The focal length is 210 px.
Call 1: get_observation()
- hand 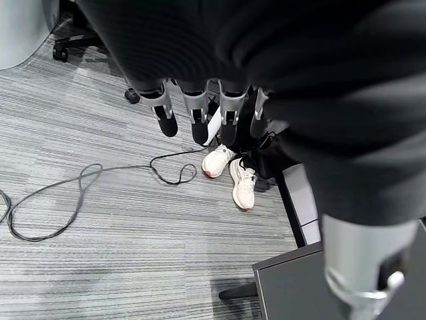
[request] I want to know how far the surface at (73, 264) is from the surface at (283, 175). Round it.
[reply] Estimated: 0.87 m.
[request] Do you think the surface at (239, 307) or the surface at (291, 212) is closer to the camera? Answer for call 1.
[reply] the surface at (239, 307)
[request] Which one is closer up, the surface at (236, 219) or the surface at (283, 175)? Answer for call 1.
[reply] It looks like the surface at (236, 219) is nearer.
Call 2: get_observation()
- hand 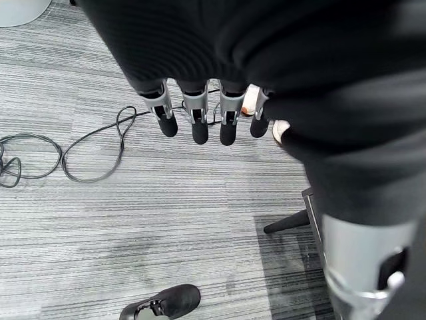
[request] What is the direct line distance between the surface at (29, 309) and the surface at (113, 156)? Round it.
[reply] It comes to 0.37 m.
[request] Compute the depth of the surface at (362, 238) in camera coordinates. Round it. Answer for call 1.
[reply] Depth: 0.07 m.
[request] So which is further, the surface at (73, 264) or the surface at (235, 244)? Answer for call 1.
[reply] The surface at (235, 244) is further.
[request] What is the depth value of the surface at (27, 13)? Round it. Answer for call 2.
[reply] It's roughly 0.67 m from the lens.
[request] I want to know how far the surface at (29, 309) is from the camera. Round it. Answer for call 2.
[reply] I'd say 0.42 m.
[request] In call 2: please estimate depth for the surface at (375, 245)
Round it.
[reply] Close to 0.07 m.
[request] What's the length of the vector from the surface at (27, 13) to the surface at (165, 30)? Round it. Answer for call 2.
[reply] Somewhere around 1.01 m.
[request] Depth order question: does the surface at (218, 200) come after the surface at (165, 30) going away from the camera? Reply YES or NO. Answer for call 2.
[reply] YES
